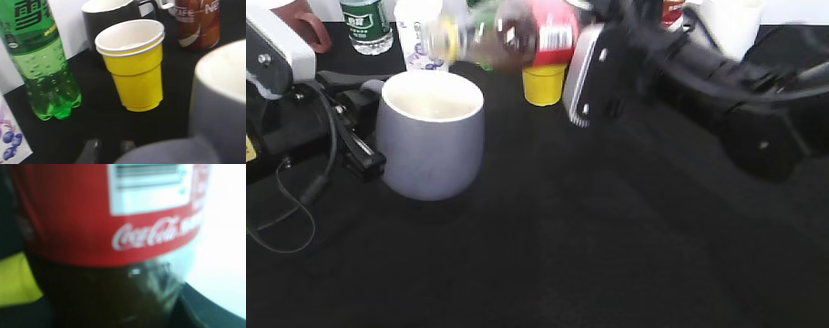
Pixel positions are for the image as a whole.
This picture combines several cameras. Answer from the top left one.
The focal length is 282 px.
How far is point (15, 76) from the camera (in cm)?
41.4
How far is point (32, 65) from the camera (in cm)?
28.8
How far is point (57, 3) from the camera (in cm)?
43.6
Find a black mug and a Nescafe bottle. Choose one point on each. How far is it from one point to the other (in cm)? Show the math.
Black mug: at (112, 14), depth ≈ 37.4 cm
Nescafe bottle: at (198, 8), depth ≈ 37.1 cm
Offset in the image plane ≈ 11.2 cm
Depth offset = 37.4 − 37.1 = 0.3 cm
Straight-line distance = √(offset in the image plane² + depth offset²) = √(11.2² + 0.3²) = 11.2 cm
